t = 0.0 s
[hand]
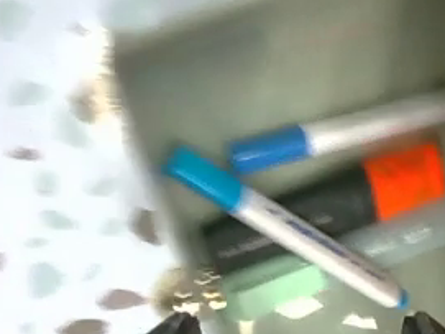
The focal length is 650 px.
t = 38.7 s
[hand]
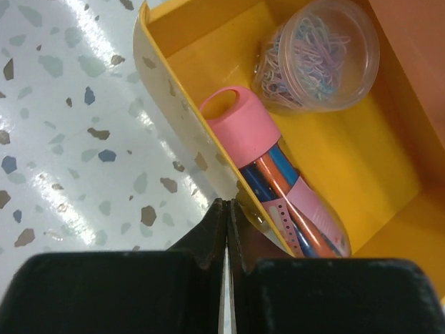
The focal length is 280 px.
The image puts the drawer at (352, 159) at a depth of 281 millimetres.
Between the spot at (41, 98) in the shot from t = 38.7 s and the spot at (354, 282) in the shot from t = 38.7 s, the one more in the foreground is the spot at (354, 282) in the shot from t = 38.7 s.
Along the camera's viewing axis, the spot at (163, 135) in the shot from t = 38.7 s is 283 millimetres out.
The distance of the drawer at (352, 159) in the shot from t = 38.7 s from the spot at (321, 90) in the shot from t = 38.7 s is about 108 millimetres.
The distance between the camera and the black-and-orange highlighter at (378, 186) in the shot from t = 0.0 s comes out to 263 millimetres.
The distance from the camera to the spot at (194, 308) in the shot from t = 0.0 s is 231 millimetres.
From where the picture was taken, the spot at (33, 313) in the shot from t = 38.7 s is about 30 millimetres away.
